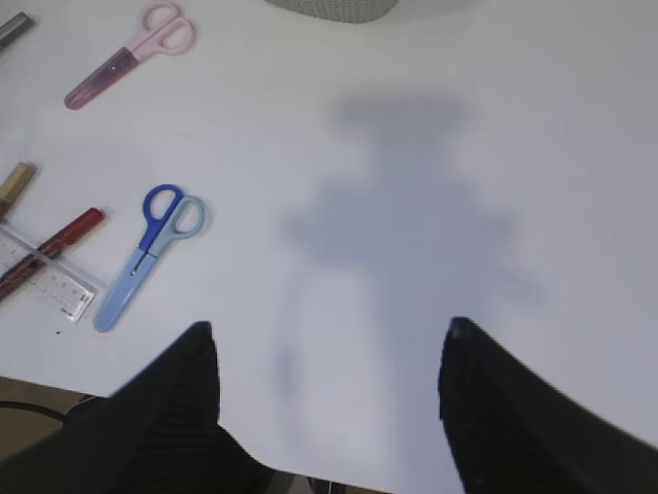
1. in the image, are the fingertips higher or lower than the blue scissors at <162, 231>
lower
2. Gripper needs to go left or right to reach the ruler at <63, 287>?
left
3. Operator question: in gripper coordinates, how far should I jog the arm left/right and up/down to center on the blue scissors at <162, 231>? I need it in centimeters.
left: 12.2 centimeters and down: 9.2 centimeters
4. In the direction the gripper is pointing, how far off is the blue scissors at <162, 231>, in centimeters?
approx. 26.2 centimeters
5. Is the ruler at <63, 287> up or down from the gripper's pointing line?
down
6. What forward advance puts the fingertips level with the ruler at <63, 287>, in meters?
approx. 0.245 meters
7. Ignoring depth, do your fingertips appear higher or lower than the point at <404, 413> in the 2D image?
higher
